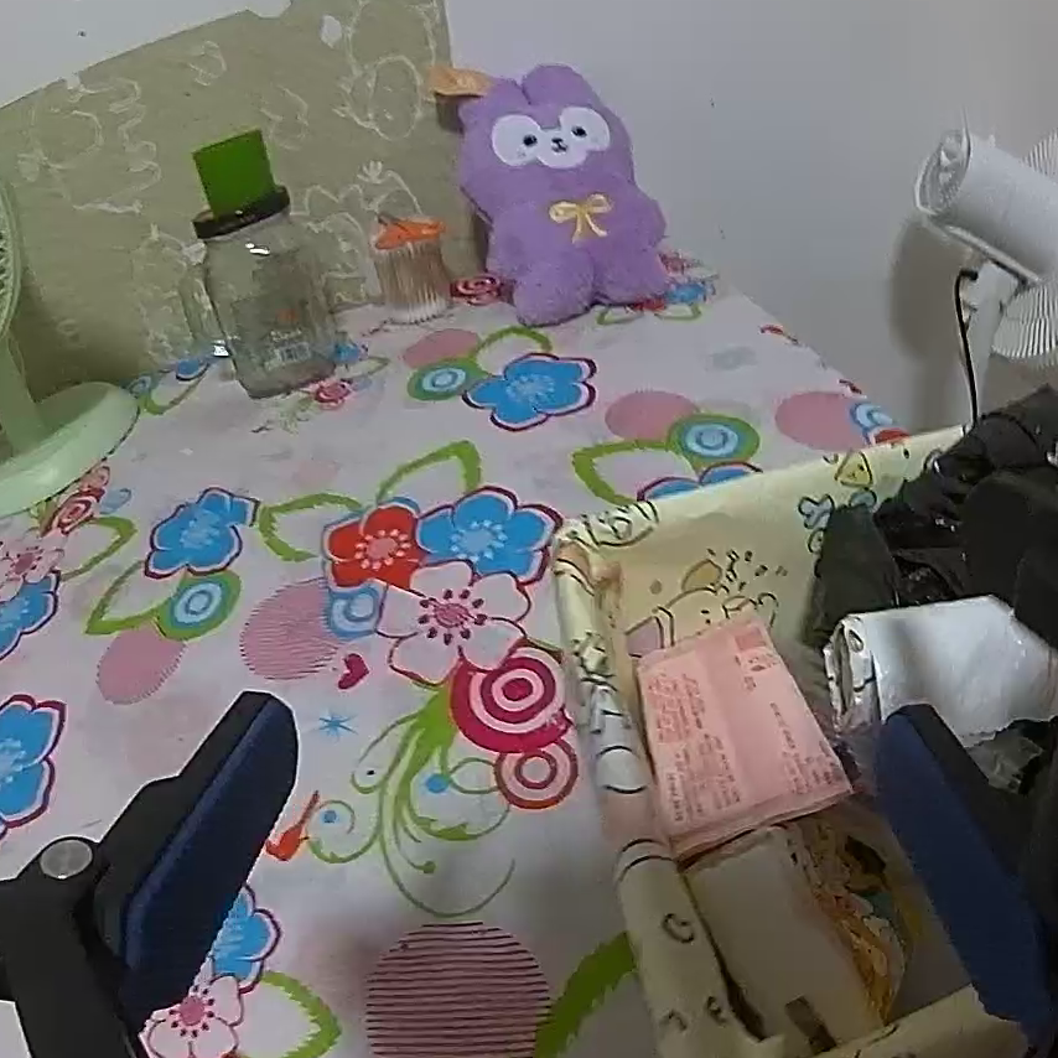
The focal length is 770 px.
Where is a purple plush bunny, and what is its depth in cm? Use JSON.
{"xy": [561, 196], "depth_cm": 52.9}
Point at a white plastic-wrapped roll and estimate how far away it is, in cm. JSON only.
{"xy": [945, 654], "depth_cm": 15.4}
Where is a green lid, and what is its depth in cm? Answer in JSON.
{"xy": [234, 175], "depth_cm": 45.0}
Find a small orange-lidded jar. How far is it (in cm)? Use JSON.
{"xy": [409, 264], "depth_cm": 56.9}
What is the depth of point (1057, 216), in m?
0.580
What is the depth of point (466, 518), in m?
0.383
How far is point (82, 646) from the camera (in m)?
0.338
